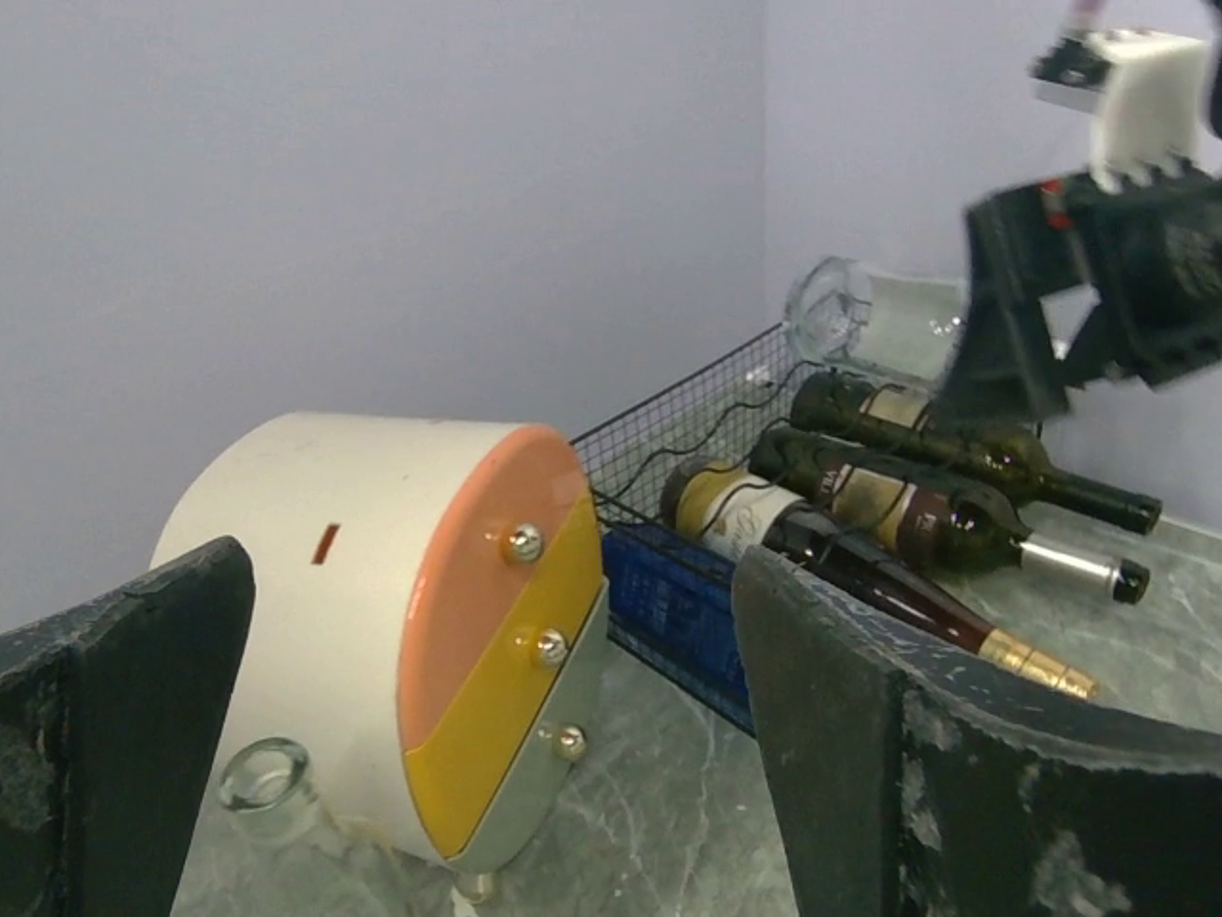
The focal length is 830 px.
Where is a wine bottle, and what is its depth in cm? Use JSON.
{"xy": [730, 511], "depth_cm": 63.9}
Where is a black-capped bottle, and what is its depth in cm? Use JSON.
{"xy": [932, 514], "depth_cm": 60.1}
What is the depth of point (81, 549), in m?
0.568
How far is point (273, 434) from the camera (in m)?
0.475
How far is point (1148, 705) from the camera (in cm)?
52.1
